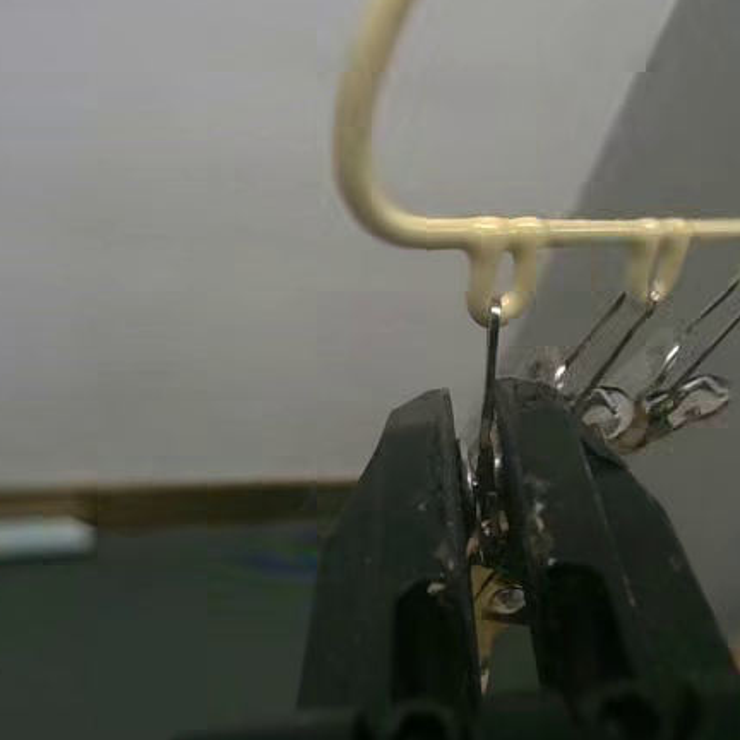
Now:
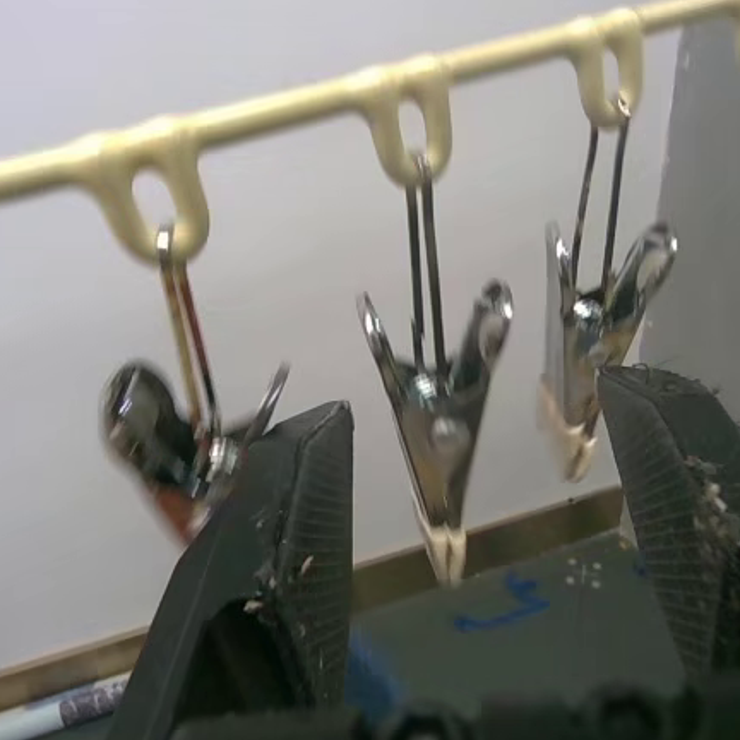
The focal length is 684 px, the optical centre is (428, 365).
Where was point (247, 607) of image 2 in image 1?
on the gripper
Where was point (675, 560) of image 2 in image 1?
on the gripper
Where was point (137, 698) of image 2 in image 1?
on the gripper
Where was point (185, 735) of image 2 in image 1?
on the gripper
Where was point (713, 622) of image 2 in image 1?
on the gripper
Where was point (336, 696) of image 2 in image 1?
on the gripper
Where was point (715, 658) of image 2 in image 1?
on the gripper
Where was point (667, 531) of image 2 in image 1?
on the gripper
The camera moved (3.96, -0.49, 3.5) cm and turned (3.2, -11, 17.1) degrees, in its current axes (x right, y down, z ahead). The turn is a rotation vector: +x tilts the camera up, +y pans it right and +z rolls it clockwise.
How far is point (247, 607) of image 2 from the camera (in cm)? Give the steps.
In image 1: it moves with the camera, so can't triangulate
Depth ≈ 6.4 cm
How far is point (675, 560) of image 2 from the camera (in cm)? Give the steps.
In image 1: it moves with the camera, so can't triangulate
Depth ≈ 7.7 cm
